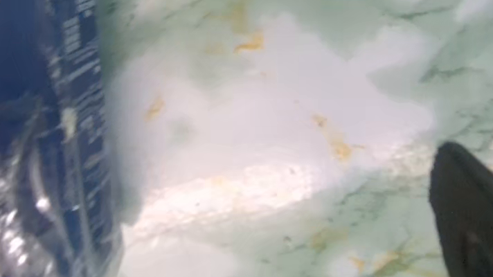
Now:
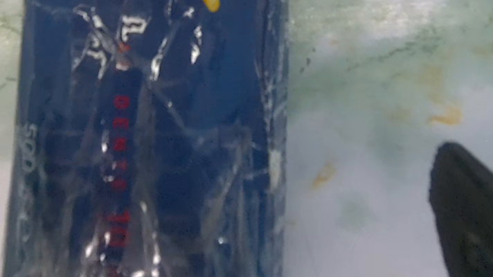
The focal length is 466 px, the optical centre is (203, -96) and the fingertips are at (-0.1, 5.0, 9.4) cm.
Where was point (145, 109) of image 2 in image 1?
out of view
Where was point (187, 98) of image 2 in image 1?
out of view
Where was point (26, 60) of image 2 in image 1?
out of view
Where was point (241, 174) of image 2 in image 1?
[35, 134]
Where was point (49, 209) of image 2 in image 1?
out of view
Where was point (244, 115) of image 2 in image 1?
[32, 87]
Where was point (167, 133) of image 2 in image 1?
out of view
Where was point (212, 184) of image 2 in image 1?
[8, 147]
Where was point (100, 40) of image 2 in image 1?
out of view
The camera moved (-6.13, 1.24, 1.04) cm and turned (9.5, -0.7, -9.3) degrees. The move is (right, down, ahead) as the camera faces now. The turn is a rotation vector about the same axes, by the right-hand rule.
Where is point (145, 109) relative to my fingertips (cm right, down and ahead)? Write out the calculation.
Same point in image 1: out of view, so can't triangulate
Depth by eye ≈ 10.3 cm
Right of the camera ≈ -1.3 cm
Down from the camera ≈ 4.3 cm
Offset = (right, down, depth) - fingertips = (-1.3, 4.3, 10.3) - (-0.1, 5.0, 9.4) = (-1.2, -0.7, 0.9) cm
Would closing now pinch that exact spot? maybe
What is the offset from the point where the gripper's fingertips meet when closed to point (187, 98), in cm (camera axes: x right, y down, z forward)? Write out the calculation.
Same point in image 1: out of view, so can't triangulate
Depth by eye ≈ 10.4 cm
Right of the camera ≈ -0.4 cm
Down from the camera ≈ 4.1 cm
Offset = (right, down, depth) - fingertips = (-0.4, 4.1, 10.4) - (-0.1, 5.0, 9.4) = (-0.3, -0.9, 1.0) cm
Would closing now pinch that exact spot? maybe
